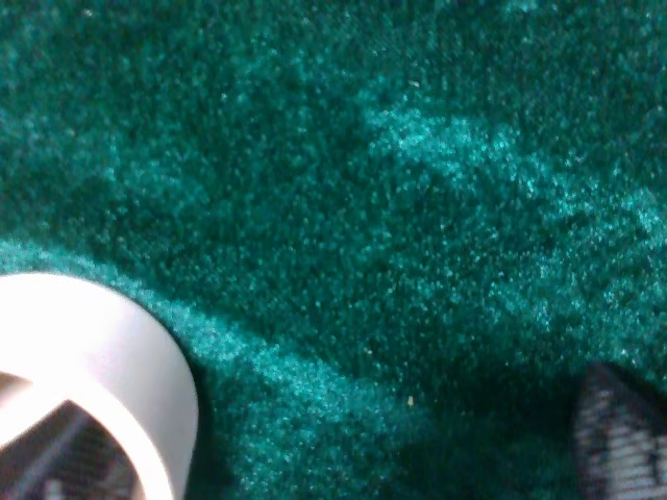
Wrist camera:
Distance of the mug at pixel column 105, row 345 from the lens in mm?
It's roughly 95 millimeters from the lens.
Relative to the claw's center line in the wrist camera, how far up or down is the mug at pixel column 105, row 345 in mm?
You need 25 millimeters up.
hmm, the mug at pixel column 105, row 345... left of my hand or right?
Left, no doubt.
